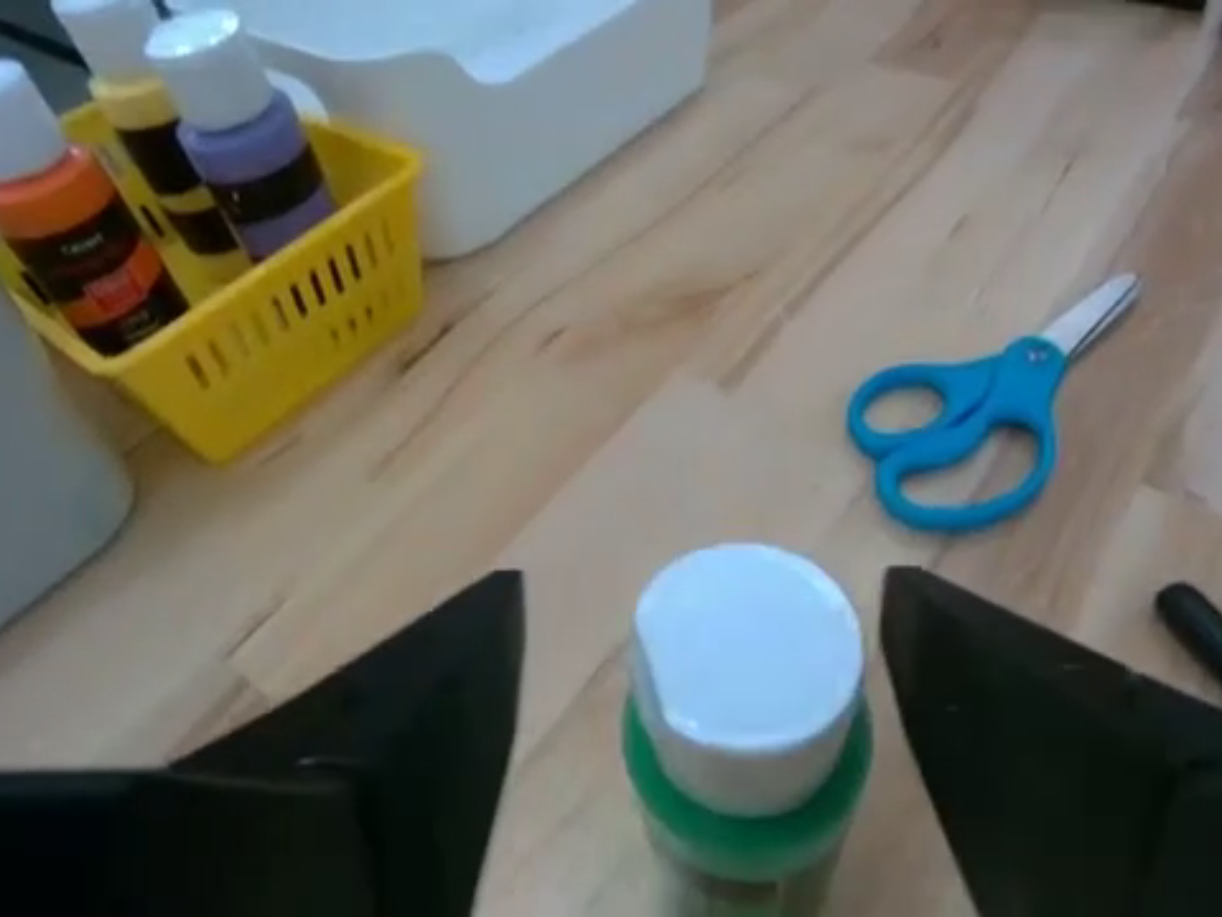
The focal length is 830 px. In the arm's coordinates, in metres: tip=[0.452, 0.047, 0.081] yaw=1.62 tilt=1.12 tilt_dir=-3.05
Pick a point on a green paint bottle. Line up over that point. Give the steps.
Green paint bottle: at (744, 701)
Going straight down, the gripper lands at: (717, 610)
Offset right in the image ≈ 0.002 m
Offset up in the image ≈ -0.020 m
Image right, in the arm's axes = (cos(yaw), sin(yaw)) = (cos(1.62), sin(1.62)) = (-0.049, 0.999)
Image up, in the arm's axes = (-sin(yaw), cos(yaw)) = (-0.999, -0.049)
Move = offset right · image right + offset up · image up = 0.002 · (-0.049, 0.999) + (-0.020) · (-0.999, -0.049) = (0.020, 0.003) m
Goal = tip + move = (0.452, 0.047) + (0.020, 0.003) = (0.472, 0.050) m
Length of the move = √(0.020² + 0.003²) = 0.02022 m
Lined up to begin with (within 0.02 m)? 0.02022 ≥ 0.02, so no
